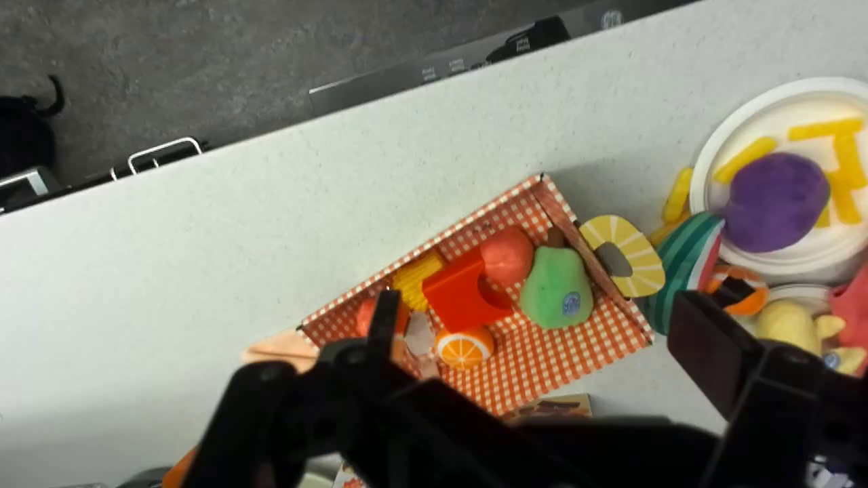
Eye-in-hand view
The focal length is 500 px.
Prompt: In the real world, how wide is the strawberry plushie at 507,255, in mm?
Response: Roughly 48 millimetres.

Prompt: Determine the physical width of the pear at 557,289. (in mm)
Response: Roughly 62 millimetres.

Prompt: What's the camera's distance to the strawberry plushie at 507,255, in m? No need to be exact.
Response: Roughly 0.45 metres.

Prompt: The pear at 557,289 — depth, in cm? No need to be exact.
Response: Roughly 44 centimetres.

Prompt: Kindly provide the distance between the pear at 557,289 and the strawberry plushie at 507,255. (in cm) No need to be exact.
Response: Roughly 5 centimetres.

